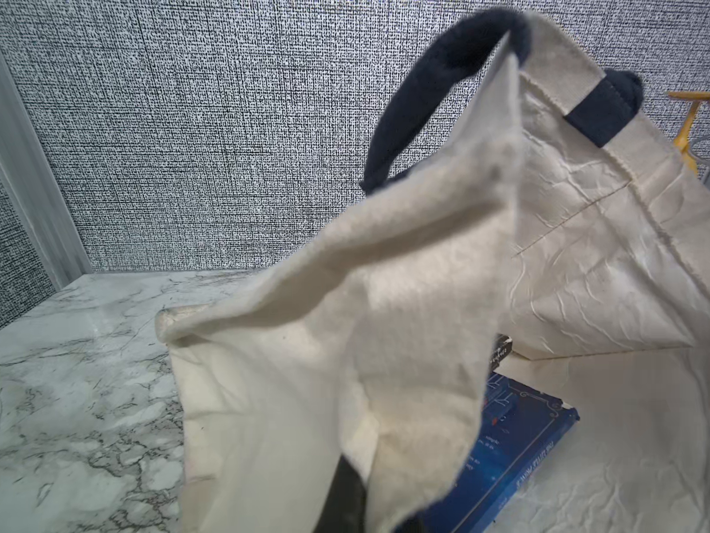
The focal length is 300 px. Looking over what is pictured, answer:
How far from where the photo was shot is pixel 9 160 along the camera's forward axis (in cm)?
44.2

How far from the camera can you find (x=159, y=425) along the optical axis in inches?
10.38

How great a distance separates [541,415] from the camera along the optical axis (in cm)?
20.3

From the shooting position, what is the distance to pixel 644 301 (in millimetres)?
209

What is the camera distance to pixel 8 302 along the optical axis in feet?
1.47

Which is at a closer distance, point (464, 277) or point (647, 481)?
point (464, 277)

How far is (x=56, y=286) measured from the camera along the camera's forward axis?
0.51 metres

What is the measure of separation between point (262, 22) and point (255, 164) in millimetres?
183

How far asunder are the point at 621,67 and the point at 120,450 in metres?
0.81

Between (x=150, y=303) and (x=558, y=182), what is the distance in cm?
50.2

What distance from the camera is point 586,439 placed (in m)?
0.24

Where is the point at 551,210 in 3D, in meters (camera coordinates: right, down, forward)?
(0.148, -0.039, 0.221)

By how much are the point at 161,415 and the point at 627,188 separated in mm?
401

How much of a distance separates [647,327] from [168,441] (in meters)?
0.39

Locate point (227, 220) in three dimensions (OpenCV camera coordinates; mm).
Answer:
(-226, -76, 533)

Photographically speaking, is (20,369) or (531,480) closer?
(531,480)

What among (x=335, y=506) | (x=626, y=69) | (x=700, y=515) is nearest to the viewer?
(x=335, y=506)

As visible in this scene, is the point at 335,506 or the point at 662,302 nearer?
the point at 335,506

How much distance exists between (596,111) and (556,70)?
3.2 cm

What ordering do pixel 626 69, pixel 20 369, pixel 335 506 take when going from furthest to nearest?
pixel 626 69
pixel 20 369
pixel 335 506

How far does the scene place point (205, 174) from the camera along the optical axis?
1.644 feet

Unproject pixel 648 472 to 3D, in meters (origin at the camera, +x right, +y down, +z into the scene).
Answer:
(0.221, 0.145, 0.216)

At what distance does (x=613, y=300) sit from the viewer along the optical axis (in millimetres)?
222
